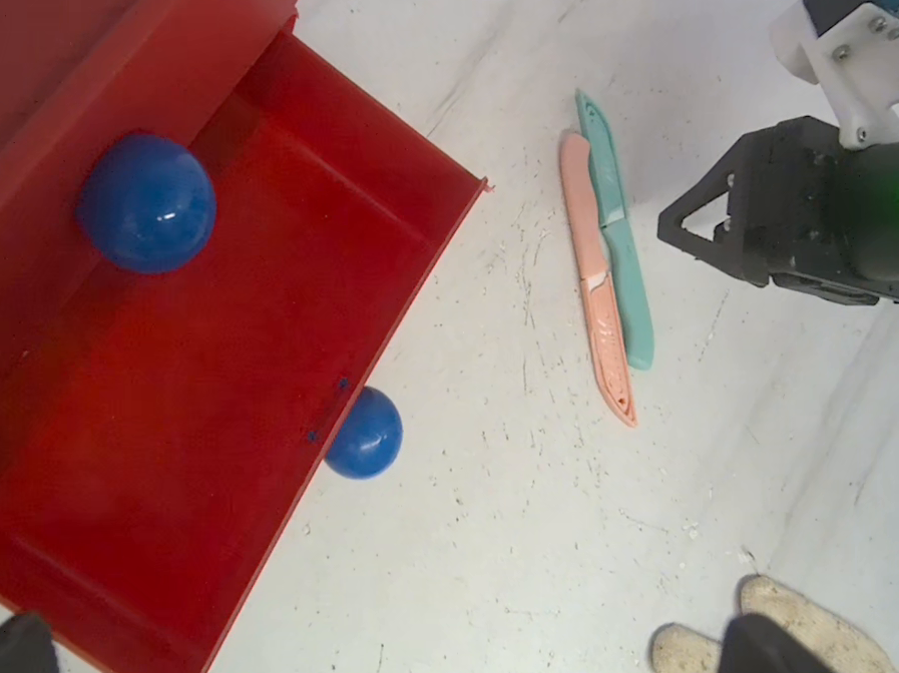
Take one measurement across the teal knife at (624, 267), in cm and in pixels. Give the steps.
Physical span ~ 16.8 cm
Edge pixels: (590, 98), (645, 368)
Span in pixels = sqrt((645 - 590)**2 + (368 - 98)**2) = 276 px
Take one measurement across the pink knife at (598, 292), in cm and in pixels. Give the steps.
Physical span ~ 16.7 cm
Edge pixels: (570, 133), (620, 417)
Span in pixels = sqrt((620 - 570)**2 + (417 - 133)**2) = 288 px
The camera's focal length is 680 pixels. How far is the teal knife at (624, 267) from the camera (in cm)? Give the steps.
Distance = focal length * physical span / span in pixels = 680 * 16.8 / 276 = 41.4 cm
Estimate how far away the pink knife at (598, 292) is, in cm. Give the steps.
Distance = focal length * physical span / span in pixels = 680 * 16.7 / 288 = 39.4 cm
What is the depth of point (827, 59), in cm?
32.2
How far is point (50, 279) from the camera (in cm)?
16.7
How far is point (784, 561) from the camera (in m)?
0.403
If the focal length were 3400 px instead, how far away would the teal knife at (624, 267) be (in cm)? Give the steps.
Distance = focal length * physical span / span in pixels = 3400 * 16.8 / 276 = 207.0 cm
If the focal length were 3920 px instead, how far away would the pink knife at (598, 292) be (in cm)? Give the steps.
Distance = focal length * physical span / span in pixels = 3920 * 16.7 / 288 = 227.3 cm
